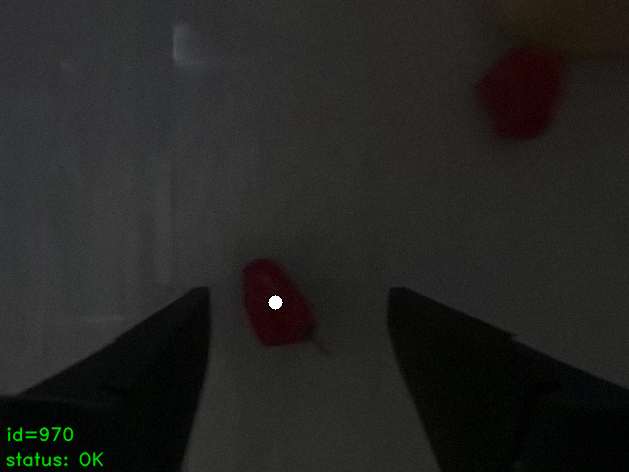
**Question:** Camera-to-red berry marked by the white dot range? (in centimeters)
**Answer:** 16.2 cm

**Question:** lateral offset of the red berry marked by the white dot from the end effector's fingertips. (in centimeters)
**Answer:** Left: 0.5 cm

